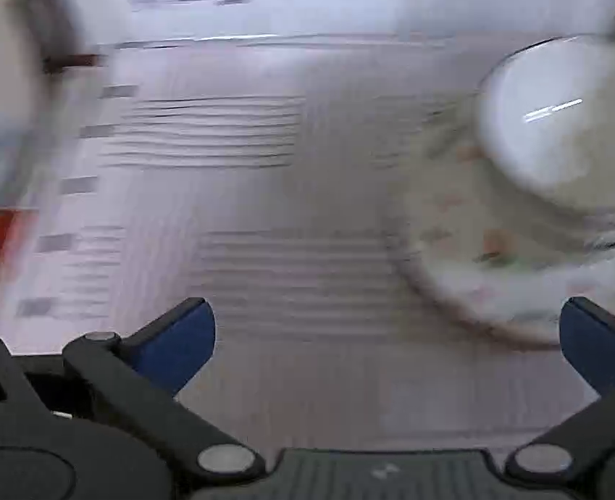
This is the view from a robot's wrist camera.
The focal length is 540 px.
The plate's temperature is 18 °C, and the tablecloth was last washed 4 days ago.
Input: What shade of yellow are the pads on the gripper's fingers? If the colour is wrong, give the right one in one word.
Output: Blue
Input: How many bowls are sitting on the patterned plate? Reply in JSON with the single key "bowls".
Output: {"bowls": 1}
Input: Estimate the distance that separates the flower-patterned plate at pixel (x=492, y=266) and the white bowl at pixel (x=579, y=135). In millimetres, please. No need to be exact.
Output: About 97 mm.
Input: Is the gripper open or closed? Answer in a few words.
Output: It is open.
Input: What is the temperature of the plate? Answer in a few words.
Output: 18 °C
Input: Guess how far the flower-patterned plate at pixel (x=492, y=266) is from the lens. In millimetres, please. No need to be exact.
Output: About 321 mm.
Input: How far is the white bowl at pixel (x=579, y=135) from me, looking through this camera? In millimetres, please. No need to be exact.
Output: About 268 mm.
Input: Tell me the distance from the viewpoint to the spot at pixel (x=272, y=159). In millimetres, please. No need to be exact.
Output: About 412 mm.
